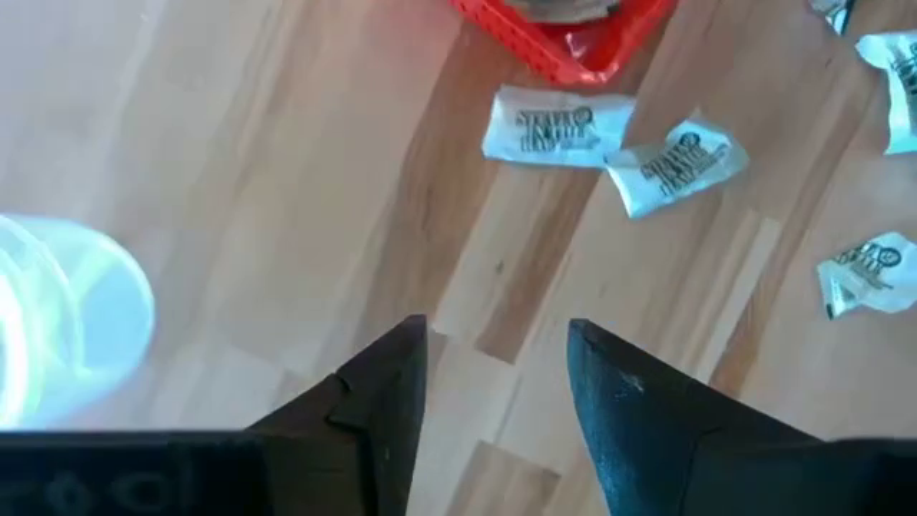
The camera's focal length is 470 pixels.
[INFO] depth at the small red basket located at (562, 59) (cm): 16.1
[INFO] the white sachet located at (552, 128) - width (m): 0.033
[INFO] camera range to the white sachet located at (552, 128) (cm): 20.6
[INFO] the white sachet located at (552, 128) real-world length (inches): 2.3
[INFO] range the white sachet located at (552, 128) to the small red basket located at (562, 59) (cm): 4.7
